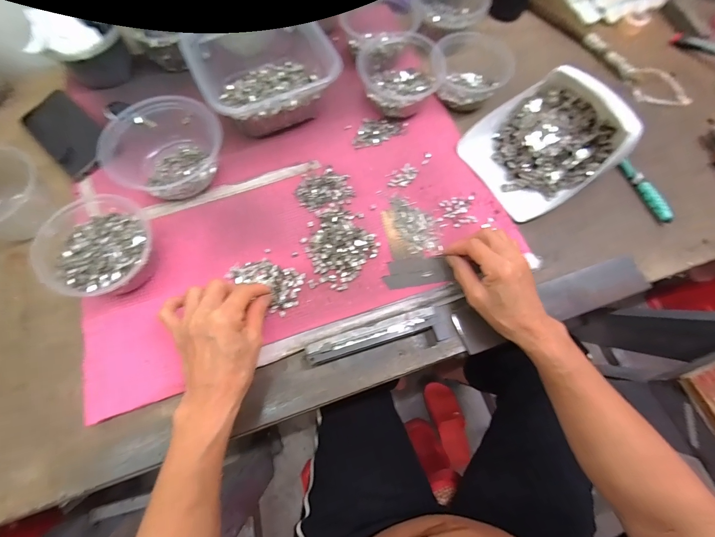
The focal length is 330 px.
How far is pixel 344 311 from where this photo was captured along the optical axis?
38.4cm

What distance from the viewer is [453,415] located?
954 mm

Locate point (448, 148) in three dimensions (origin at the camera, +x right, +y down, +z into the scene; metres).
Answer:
(0.128, -0.169, 0.465)

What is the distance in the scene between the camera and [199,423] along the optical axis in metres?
0.283

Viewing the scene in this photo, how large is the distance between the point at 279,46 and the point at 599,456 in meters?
0.646

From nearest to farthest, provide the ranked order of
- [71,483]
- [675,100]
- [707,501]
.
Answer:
[707,501] < [71,483] < [675,100]

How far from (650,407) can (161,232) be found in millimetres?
712

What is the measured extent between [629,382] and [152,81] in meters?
0.885

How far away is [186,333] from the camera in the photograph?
303mm

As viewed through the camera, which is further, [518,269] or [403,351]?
[403,351]

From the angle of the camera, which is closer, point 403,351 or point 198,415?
point 198,415

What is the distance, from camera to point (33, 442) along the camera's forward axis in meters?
0.334

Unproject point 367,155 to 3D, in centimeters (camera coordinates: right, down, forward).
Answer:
(1.4, -15.9, 46.1)

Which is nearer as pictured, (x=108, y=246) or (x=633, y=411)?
(x=633, y=411)

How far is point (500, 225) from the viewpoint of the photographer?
1.397 ft

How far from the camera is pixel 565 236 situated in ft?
1.429

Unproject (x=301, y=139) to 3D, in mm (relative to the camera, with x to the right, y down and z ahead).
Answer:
(-81, -188, 481)

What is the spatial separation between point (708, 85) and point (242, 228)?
2.586ft

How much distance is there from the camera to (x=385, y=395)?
58.7 cm

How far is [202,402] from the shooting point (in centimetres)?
28.7

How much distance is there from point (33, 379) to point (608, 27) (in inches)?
39.50

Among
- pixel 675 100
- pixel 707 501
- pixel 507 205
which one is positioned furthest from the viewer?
pixel 675 100

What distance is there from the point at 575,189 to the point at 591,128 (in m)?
0.092
